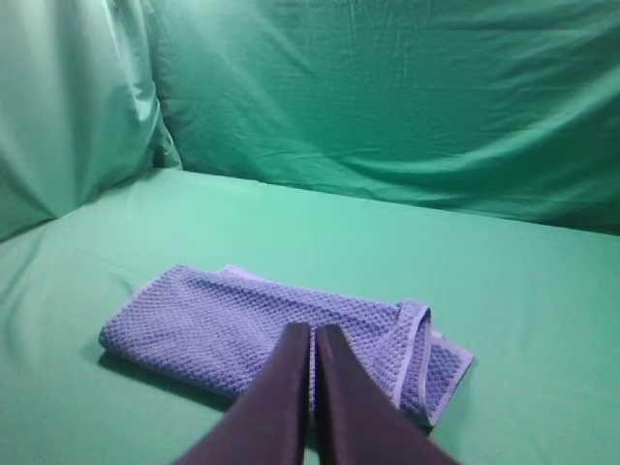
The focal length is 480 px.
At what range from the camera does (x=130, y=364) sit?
60.3cm

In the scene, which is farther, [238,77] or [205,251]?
[238,77]

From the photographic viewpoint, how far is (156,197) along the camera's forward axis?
105.0 centimetres

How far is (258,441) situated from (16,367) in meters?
0.682

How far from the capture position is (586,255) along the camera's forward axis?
0.711m

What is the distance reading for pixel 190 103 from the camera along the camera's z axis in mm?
1103

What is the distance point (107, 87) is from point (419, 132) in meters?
0.640

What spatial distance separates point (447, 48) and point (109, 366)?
689 millimetres

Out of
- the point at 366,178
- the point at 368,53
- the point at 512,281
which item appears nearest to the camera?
the point at 512,281

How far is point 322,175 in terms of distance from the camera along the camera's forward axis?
1.014 metres

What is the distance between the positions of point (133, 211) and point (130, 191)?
11.8 centimetres

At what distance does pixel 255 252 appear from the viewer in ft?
2.655

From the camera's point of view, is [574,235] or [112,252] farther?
[112,252]

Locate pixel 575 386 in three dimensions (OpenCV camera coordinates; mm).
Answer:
(281, 176, 509)

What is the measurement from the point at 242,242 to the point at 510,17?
55.4 centimetres

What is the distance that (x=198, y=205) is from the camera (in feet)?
3.249

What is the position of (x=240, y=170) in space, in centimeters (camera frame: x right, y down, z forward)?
(-16.3, -11.5, 112.1)

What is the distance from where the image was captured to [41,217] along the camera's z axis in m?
0.987

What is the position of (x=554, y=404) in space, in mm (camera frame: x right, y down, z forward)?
(250, 188, 492)

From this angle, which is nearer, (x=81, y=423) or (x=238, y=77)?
(x=81, y=423)

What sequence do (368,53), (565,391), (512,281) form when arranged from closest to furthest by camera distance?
(565,391)
(512,281)
(368,53)

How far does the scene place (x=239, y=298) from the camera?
64.8cm

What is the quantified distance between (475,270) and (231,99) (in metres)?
0.634
